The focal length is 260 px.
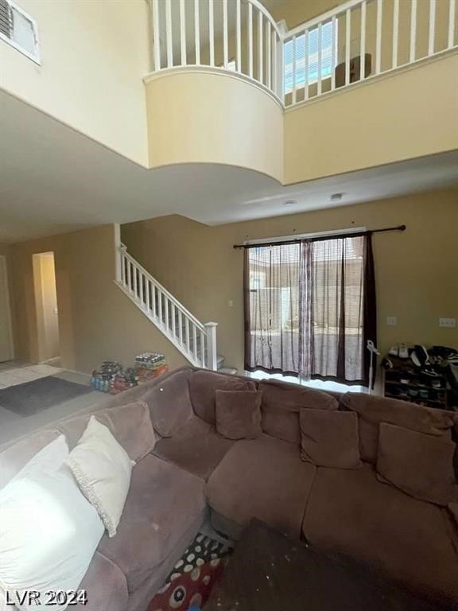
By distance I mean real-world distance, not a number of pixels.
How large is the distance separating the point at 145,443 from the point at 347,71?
326 centimetres

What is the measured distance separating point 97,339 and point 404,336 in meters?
4.57

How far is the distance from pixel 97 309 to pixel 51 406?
1599mm

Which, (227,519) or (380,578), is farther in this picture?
(227,519)

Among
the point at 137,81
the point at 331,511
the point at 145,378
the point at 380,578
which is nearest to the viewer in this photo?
the point at 380,578

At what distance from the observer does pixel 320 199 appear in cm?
319

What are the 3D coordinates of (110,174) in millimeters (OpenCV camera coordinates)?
(-1076, -1184, 2375)

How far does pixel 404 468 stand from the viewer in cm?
147

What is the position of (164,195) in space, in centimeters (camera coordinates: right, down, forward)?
(-72, -123, 292)

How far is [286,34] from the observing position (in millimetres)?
2389

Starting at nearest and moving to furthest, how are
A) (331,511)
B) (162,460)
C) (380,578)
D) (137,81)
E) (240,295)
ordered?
(380,578)
(331,511)
(162,460)
(137,81)
(240,295)

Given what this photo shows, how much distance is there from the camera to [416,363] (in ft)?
9.50

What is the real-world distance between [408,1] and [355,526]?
14.7ft

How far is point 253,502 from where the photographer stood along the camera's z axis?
1.41 m

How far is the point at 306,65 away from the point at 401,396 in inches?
138

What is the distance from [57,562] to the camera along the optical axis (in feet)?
3.07

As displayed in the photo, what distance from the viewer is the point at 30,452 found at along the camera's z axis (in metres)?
1.24

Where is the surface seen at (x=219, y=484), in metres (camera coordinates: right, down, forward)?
(-0.06, 1.05, 1.53)

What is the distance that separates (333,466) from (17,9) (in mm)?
3187

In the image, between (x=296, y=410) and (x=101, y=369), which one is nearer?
(x=296, y=410)

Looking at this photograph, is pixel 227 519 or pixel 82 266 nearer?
pixel 227 519

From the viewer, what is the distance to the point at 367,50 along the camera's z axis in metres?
2.96

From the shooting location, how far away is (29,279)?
5.23 metres
